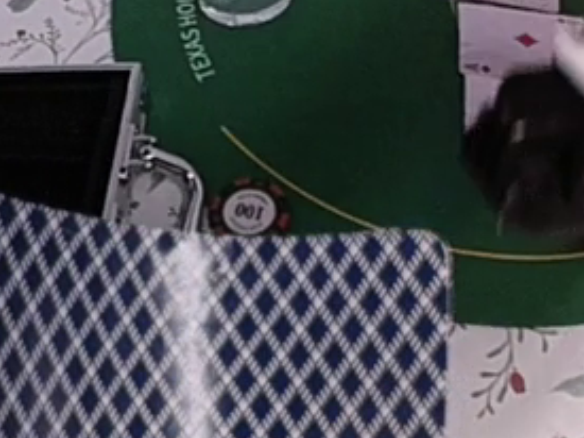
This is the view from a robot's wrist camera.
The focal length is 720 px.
**Camera distance of point [245, 120]? (in millimetres) No need to be exact.**
Estimated at 392 mm.

**What's the distance between point [245, 120] and point [383, 237]? (in millimetres) No need to be exact.**
Looks like 321 mm.

**Please report the distance between the lens and point [383, 237]. (in millimetres) No need to be exact.**
It's roughly 78 mm from the lens.

**Tell me the distance from the viewpoint to point [298, 183]. (in millimetres) No need to be exact.**
It's roughly 371 mm from the lens.

**Which has the larger depth value, point [187, 198] or point [158, 428]?**
I think point [187, 198].

**How far off is point [268, 260] from whoever took this picture? (in millimetres) No need to be exact.**
75 mm from the camera.

